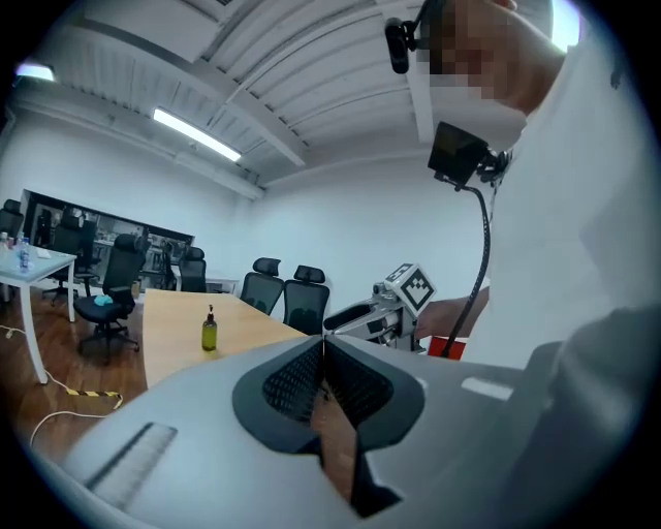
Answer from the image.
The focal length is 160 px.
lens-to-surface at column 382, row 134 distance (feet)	4.6
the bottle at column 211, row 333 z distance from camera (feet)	1.4
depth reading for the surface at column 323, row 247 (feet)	5.4
